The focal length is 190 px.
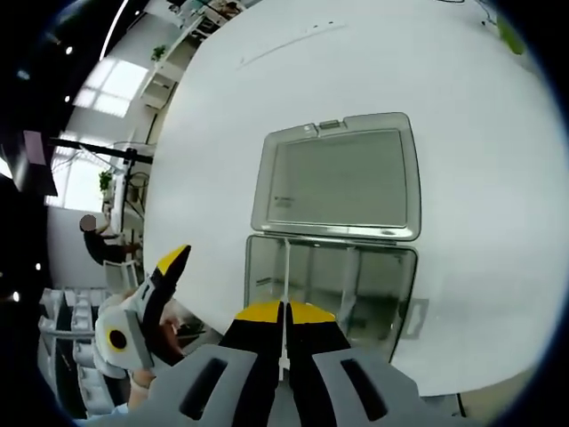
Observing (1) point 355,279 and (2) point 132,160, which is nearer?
(1) point 355,279

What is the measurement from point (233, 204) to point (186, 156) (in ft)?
0.794

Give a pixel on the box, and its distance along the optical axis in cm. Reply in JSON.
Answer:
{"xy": [372, 281], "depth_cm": 16.3}

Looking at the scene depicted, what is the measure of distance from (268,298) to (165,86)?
4930mm

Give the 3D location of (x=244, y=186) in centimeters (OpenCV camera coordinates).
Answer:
(-5.9, -4.6, 27.1)

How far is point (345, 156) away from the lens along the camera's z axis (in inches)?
6.57

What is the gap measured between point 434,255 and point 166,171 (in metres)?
0.627

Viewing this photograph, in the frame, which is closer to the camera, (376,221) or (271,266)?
(376,221)

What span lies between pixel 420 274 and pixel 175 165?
55.5 cm

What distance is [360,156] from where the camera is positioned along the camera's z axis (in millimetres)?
159

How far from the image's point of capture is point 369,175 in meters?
0.153

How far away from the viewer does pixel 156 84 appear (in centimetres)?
265.8

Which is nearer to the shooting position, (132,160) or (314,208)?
(314,208)

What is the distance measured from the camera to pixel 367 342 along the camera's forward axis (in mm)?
155

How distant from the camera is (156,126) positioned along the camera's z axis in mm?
3200

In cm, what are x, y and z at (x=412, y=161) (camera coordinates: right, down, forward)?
(10.5, -4.6, 12.5)

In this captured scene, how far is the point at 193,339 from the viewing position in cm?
26.9

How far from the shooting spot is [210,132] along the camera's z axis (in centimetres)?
35.1
